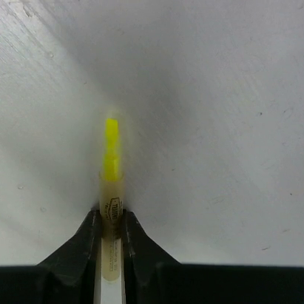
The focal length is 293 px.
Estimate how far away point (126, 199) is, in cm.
14.1
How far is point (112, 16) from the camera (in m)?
0.091
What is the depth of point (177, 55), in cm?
9.8
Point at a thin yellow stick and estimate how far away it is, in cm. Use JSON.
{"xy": [112, 148], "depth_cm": 11.8}
